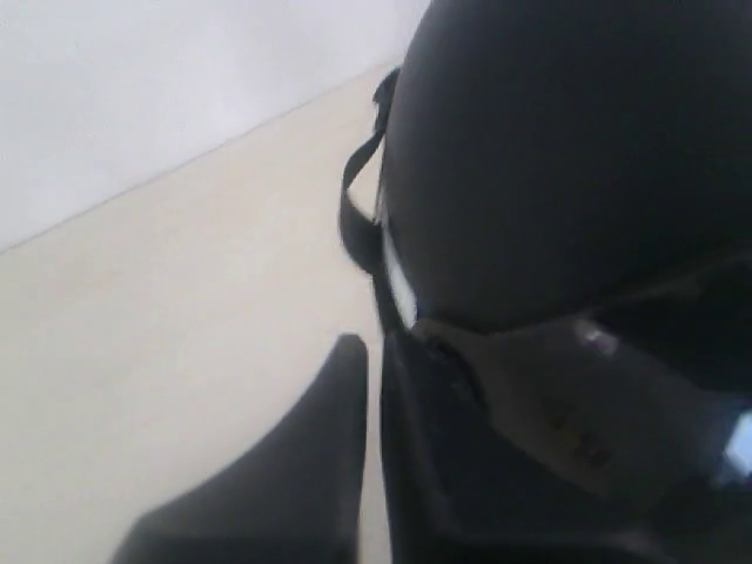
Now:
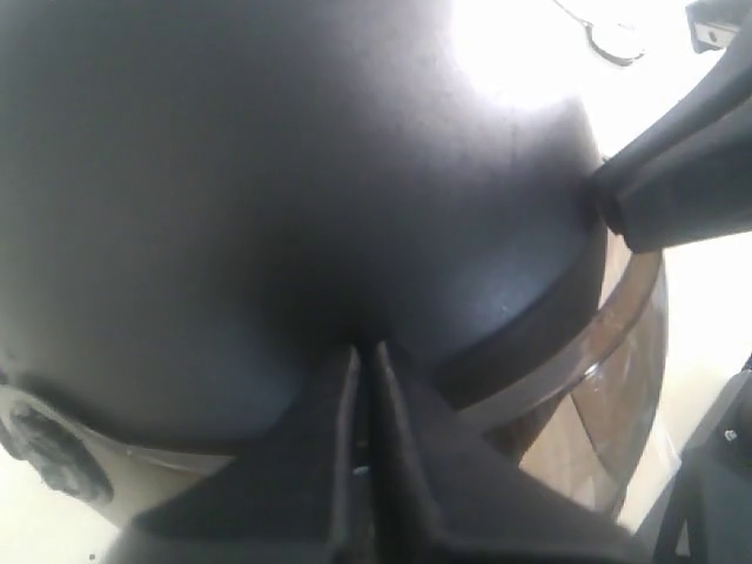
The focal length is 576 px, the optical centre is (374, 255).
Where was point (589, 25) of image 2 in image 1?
out of view
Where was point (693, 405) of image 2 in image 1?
out of view
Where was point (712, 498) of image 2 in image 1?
out of view
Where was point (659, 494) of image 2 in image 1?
out of view
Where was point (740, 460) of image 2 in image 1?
out of view
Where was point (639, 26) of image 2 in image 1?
out of view
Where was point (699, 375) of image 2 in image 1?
out of view
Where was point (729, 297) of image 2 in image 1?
out of view
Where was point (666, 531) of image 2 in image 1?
out of view
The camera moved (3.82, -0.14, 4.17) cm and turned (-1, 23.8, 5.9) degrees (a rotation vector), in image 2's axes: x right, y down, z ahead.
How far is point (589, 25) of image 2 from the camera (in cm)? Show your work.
Same point in image 1: out of view, so can't triangulate
Depth by eye ≈ 81.4 cm
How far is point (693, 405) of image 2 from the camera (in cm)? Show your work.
Same point in image 1: out of view, so can't triangulate
Depth by eye ≈ 54.7 cm
